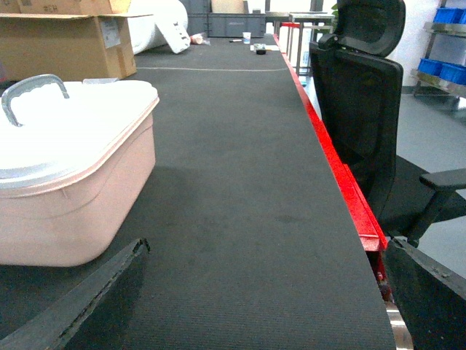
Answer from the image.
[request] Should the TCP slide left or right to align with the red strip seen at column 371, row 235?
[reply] My answer: right.
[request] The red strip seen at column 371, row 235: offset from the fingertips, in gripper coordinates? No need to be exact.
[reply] You'd move 19 cm right, 21 cm down and 26 cm forward.
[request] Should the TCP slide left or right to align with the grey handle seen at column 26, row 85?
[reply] My answer: left.
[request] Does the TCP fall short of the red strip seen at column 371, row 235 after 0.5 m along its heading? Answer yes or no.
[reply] No.
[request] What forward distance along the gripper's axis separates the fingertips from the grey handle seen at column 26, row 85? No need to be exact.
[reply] The grey handle seen at column 26, row 85: 30 cm.
